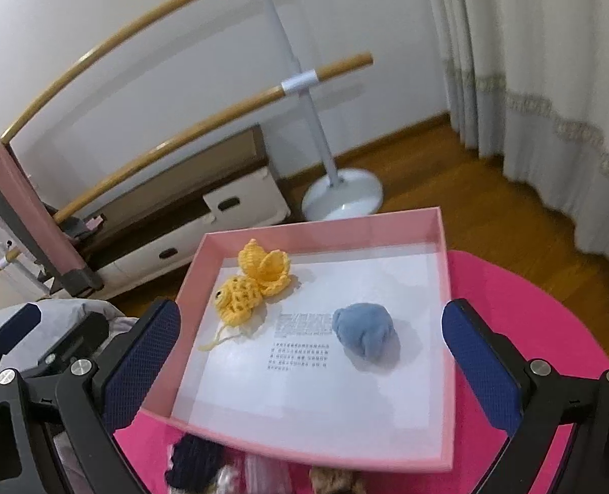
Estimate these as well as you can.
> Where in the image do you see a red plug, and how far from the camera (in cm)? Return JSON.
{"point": null, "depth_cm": null}
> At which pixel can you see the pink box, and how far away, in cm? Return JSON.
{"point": [449, 409], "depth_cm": 21.7}
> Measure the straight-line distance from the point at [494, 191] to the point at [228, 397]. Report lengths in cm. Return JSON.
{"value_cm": 143.4}
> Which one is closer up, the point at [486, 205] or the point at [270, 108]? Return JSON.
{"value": "point at [486, 205]"}
